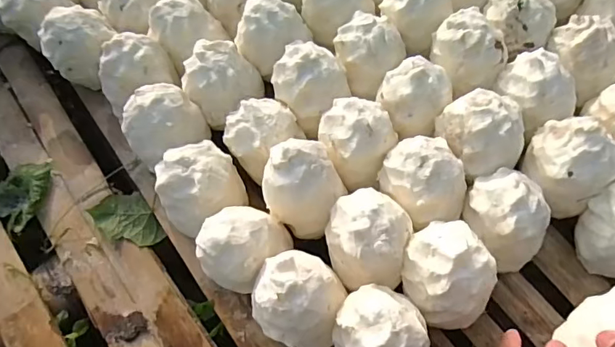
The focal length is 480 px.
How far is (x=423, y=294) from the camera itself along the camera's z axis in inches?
17.62

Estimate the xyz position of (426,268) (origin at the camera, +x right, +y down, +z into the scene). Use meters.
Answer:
(0.108, 0.086, 0.437)

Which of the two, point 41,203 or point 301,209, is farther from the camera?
point 41,203

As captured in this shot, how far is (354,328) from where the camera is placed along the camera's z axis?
1.386ft

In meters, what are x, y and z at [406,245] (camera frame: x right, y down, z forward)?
(0.095, 0.069, 0.461)

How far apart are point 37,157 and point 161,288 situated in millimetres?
241

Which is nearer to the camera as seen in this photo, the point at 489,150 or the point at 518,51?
the point at 489,150

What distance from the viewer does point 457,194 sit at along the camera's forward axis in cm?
48.8

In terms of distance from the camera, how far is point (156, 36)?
0.572m

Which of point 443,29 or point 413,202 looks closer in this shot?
point 413,202

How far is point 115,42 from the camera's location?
0.548m

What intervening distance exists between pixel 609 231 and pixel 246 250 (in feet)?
1.158

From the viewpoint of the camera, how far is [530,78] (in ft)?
1.660

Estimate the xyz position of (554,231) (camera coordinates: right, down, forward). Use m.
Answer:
(0.277, 0.065, 0.540)

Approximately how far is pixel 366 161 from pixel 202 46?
0.221 meters

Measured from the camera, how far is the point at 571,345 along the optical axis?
1.236 feet

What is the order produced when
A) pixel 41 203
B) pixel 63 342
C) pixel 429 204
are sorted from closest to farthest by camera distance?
pixel 429 204, pixel 63 342, pixel 41 203

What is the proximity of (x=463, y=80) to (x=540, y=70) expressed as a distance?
77mm

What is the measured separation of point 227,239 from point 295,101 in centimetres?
18.0

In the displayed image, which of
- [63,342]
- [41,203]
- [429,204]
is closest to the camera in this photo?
[429,204]

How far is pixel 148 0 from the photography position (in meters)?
0.601

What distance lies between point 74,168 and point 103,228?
9.6cm

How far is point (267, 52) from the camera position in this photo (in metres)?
0.561
